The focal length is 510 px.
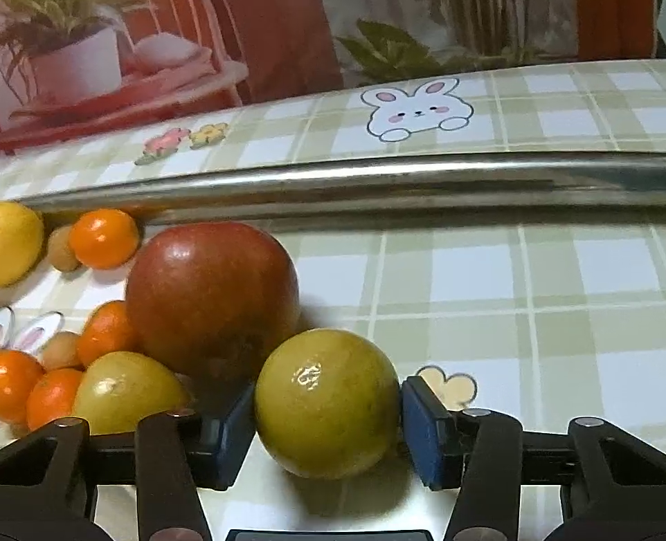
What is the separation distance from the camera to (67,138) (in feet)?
2.20

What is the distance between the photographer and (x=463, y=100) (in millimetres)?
336

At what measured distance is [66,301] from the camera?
0.924 ft

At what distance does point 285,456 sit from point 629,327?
0.466ft

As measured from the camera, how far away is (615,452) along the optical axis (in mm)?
80

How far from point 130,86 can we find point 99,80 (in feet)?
0.15

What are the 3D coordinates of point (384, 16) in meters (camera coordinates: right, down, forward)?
(0.057, -0.282, 0.528)

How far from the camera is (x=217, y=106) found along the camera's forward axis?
0.63 m

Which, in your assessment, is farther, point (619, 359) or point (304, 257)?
point (304, 257)

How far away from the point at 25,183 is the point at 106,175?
117mm

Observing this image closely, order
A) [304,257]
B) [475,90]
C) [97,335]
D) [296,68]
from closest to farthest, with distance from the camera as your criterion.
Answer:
1. [97,335]
2. [304,257]
3. [475,90]
4. [296,68]

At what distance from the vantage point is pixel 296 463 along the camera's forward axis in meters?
0.13

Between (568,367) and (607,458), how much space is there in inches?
4.15

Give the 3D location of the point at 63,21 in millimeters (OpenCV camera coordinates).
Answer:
(-339, -315, 539)

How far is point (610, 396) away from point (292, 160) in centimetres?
23.5

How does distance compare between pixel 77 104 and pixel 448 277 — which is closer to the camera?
pixel 448 277

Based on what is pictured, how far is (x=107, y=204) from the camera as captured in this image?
30.1 cm

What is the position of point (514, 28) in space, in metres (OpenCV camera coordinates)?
(0.201, -0.268, 0.508)

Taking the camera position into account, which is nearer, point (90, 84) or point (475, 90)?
point (475, 90)

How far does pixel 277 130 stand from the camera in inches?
14.38

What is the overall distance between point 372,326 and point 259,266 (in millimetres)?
57

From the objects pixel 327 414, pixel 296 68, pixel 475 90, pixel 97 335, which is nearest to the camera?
pixel 327 414

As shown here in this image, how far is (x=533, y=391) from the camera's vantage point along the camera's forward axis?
0.18 m
